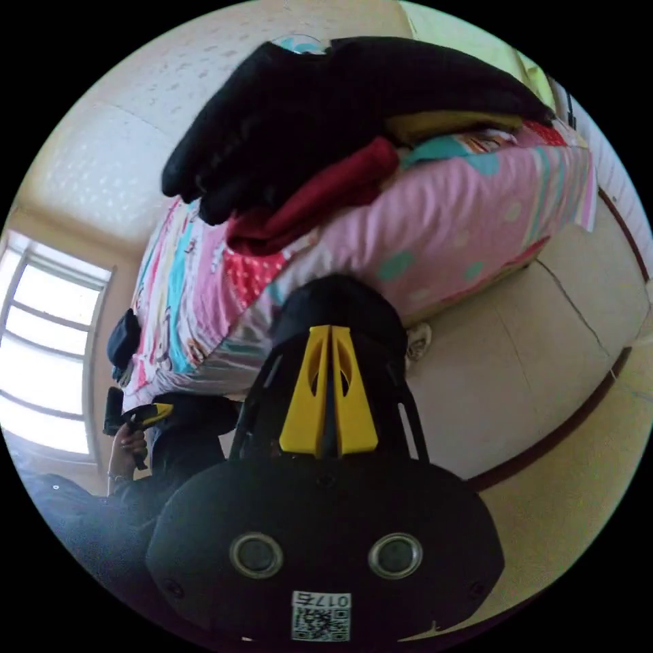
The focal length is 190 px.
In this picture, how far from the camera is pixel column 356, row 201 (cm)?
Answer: Maybe 16.2cm.
